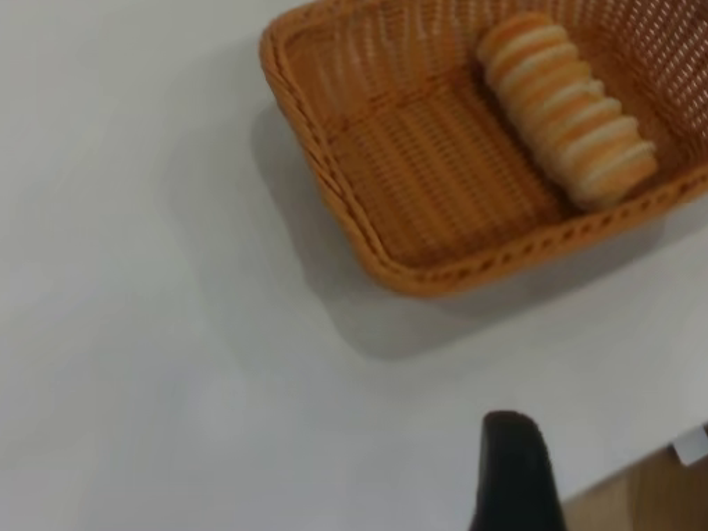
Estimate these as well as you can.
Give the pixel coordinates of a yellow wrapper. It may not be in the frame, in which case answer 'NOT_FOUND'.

NOT_FOUND

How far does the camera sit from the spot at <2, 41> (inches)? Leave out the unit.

23.1

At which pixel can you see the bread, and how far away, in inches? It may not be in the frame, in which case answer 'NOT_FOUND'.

<566, 127>, 20.0 in

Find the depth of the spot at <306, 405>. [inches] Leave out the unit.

18.9

